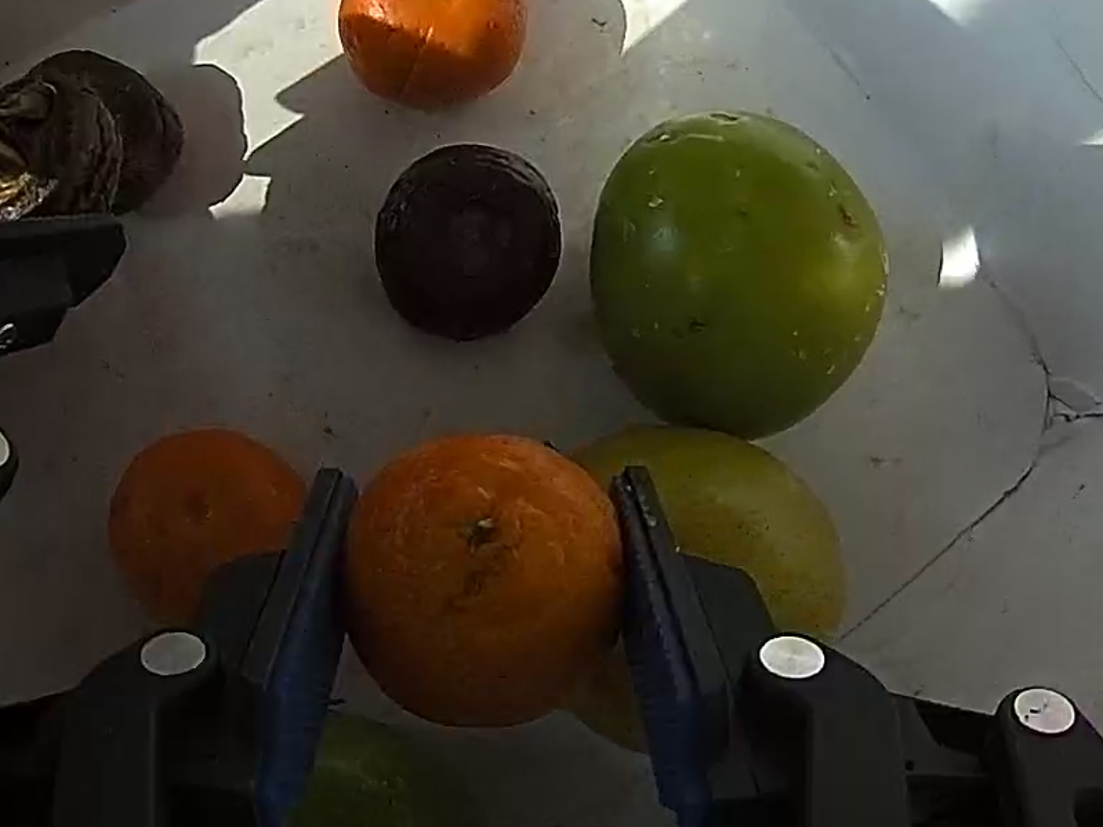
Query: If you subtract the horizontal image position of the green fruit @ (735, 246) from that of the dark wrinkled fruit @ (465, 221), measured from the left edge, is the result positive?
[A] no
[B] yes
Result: [A] no
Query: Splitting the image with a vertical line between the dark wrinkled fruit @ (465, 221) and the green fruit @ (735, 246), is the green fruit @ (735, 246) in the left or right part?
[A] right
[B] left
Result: [A] right
